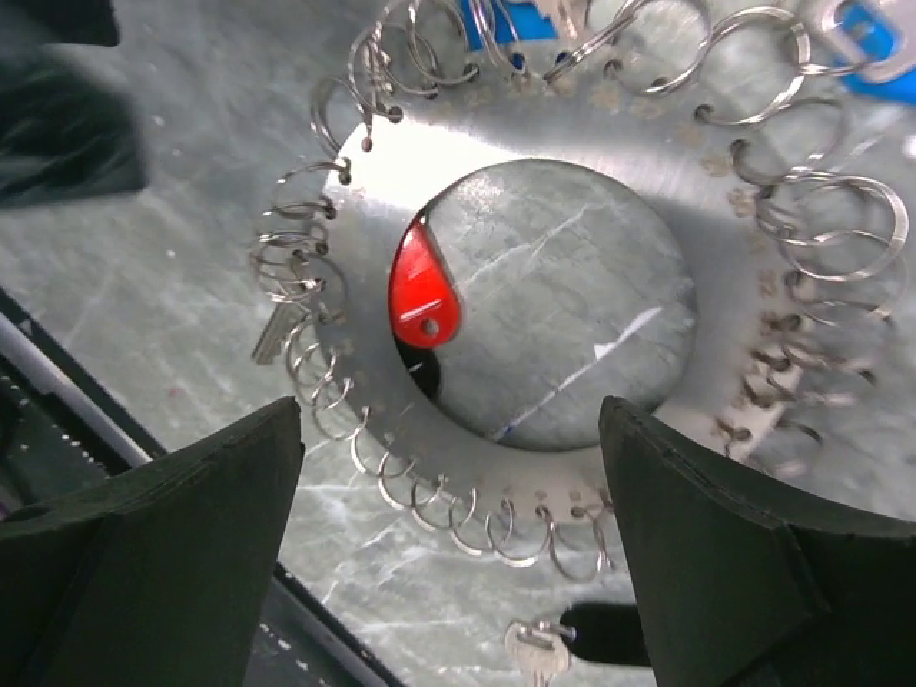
Input: Starting at the red-headed key @ (424, 307) in the picture, which horizontal direction leads toward the blue-headed key @ (869, 35), right or left?
Output: Right.
Input: Moving rightward in the image from the red-headed key @ (424, 307), is the gripper heading away from or toward the blue-headed key @ (869, 35)?
Output: Toward.
Input: Reading the image line by line, starting at the top like a page of text, which of the blue-headed key @ (869, 35) or the red-headed key @ (424, 307) comes earlier?
Output: The blue-headed key.
